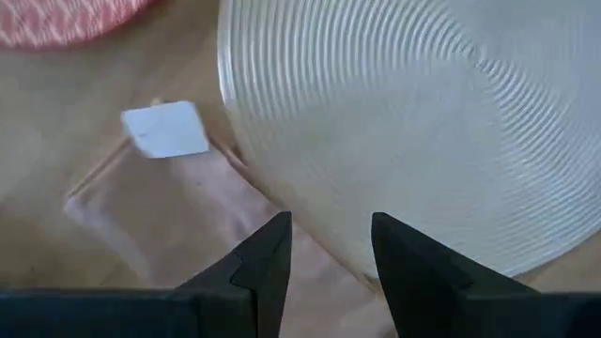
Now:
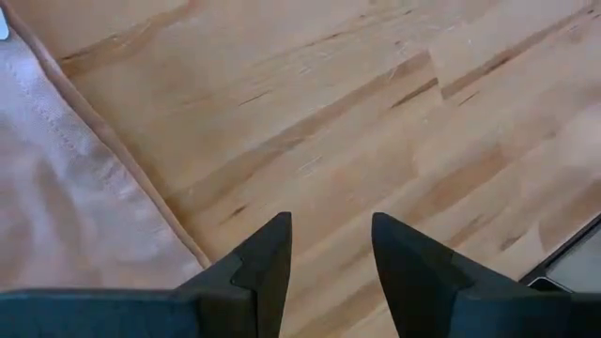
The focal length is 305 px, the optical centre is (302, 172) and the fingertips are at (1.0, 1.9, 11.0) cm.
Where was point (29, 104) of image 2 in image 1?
[226, 187]
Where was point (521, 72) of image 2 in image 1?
out of view
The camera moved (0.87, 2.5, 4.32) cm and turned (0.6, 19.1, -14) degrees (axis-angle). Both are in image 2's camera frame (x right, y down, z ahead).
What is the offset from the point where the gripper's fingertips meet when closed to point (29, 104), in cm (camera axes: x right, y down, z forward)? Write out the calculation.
In image 1: (226, 187)
Lens distortion: small
Without the rotation = (226, 187) rotated by (-0.6, -19.1, 14) degrees = (102, 157)
Shift in x = 102 - 29 = 73 px
Pixels from centre = 102 - 302 = -200 px
Depth = (focal length * move right - pixels from centre * move ahead) / shift = (305 * 0.87 - (-200) * 4.32) / 73 = (265.35 - (-864)) / 73 = 1129.35 / 73 = 15.5 cm
Right of the camera ≈ -14.1 cm
Down from the camera ≈ -3.5 cm
Offset = (right, down, depth) - fingertips = (-14.1, -3.5, 15.5) - (1.0, 1.9, 11.0) = (-15.1, -5.4, 4.5) cm
Between the fingers? no
